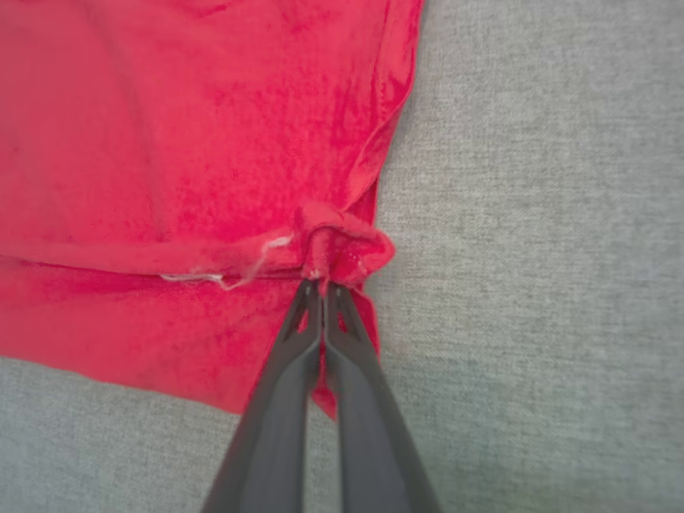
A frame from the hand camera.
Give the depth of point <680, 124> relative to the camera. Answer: ~110 millimeters
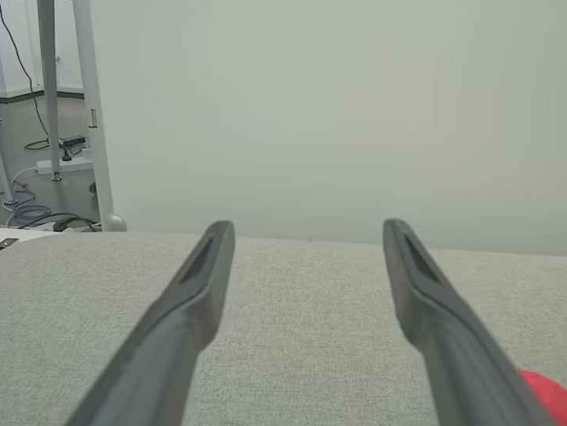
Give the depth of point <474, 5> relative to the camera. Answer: ~565 millimeters
